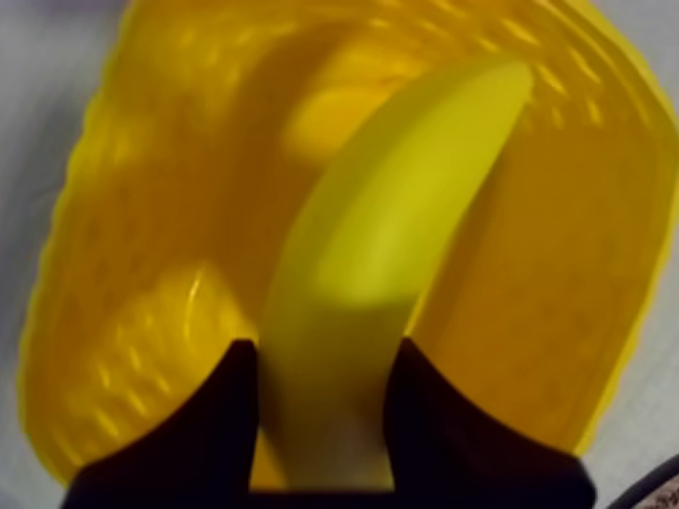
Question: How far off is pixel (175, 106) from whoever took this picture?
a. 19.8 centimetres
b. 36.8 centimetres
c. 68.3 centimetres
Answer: a

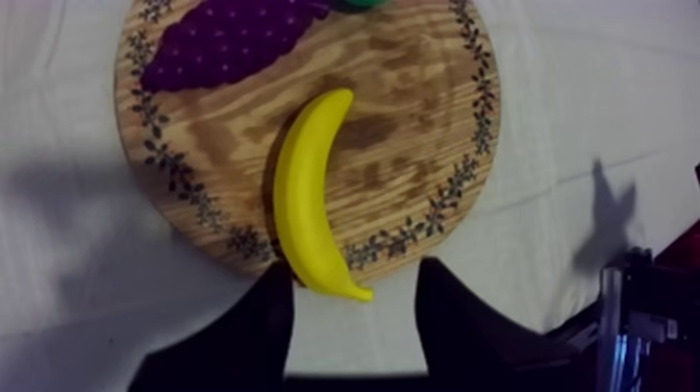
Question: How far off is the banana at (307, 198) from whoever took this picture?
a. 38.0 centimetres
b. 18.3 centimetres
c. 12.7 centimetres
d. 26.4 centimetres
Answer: d

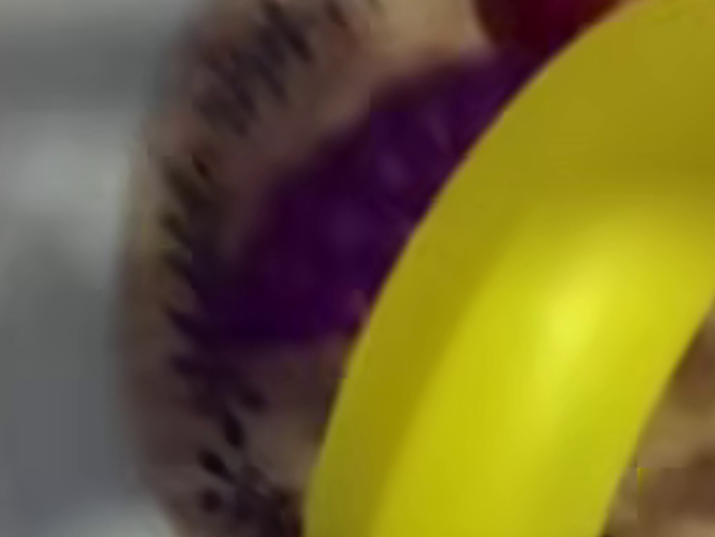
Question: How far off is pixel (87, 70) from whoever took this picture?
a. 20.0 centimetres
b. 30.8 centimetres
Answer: b

